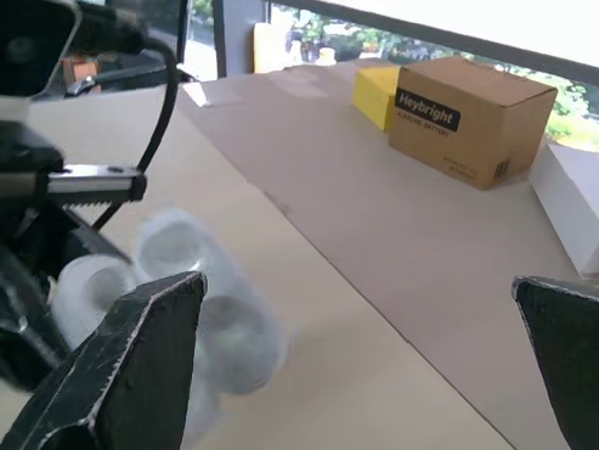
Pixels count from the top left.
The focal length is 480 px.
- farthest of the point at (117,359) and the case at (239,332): case at (239,332)
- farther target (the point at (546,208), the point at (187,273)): point at (546,208)
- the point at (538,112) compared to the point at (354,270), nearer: point at (354,270)
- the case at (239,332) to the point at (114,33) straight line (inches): 4.0
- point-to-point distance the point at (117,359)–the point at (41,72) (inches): 4.4
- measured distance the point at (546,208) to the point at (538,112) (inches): 4.0
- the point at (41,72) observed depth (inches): 5.6
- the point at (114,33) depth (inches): 6.0
